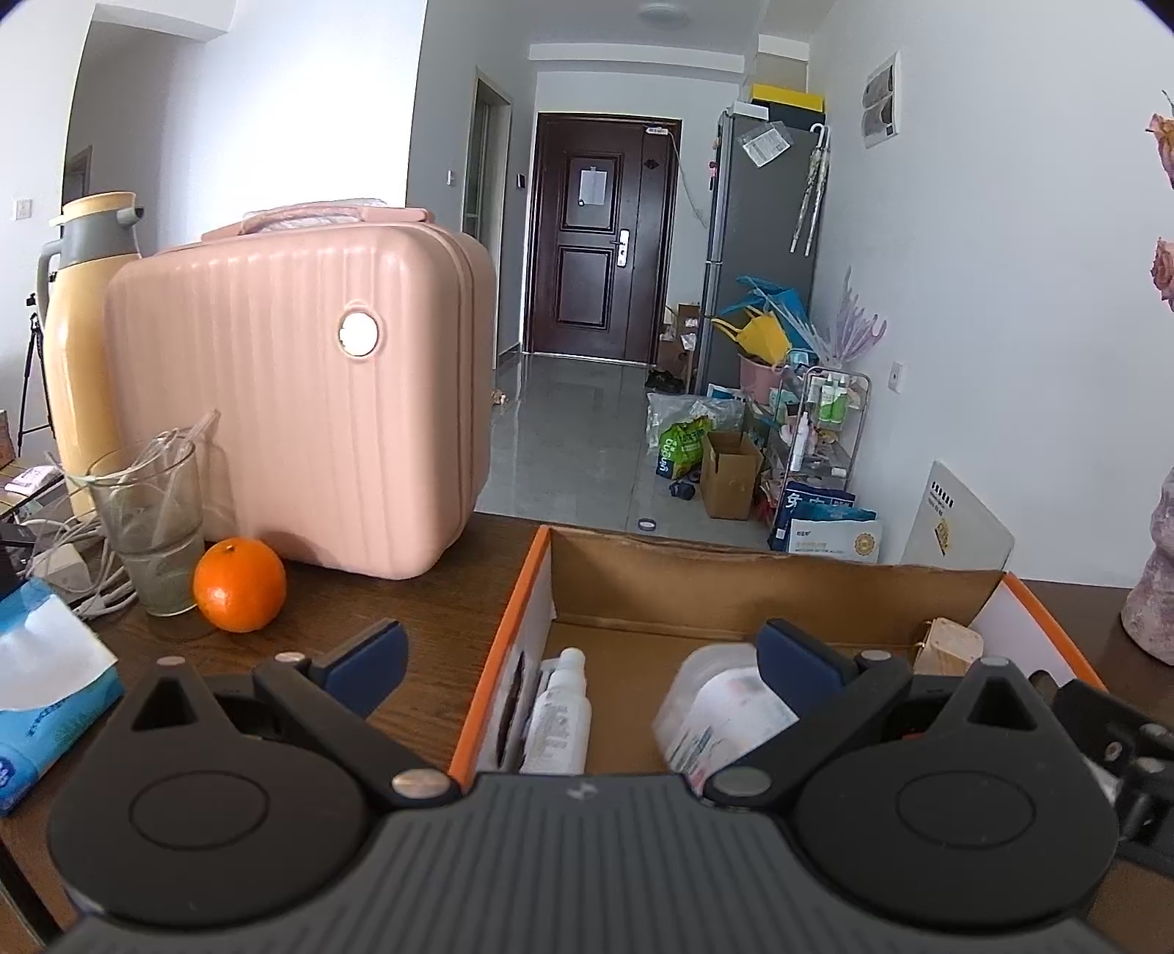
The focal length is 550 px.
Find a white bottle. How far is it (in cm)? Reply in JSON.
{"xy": [560, 723], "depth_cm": 23.6}
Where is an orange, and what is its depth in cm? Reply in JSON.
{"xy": [238, 584], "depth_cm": 27.9}
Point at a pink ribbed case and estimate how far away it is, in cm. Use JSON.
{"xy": [356, 465], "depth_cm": 31.4}
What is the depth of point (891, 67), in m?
1.298
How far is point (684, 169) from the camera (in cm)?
379.3
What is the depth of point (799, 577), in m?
0.316
